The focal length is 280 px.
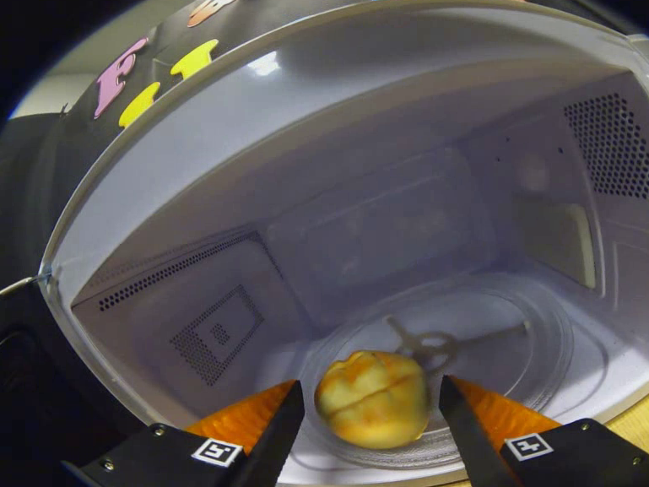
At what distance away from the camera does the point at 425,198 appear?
272 mm

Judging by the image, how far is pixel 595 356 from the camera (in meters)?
0.090

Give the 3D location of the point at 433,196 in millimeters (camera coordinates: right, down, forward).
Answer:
(111, -59, 270)

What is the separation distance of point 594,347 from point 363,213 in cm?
25.3

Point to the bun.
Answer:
(373,397)

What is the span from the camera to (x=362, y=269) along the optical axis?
0.309 m

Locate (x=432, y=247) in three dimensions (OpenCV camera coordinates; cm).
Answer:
(11.7, 0.4, 28.6)

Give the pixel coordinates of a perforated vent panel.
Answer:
(218,334)

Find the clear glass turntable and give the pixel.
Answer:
(515,340)

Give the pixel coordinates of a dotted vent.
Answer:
[612, 148]

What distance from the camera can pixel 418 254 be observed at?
0.957 feet

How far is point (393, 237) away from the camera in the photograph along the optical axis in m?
0.292

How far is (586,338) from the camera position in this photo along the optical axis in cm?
10.7

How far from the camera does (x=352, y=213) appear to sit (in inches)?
11.48

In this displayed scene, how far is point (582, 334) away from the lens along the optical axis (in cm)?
11.2
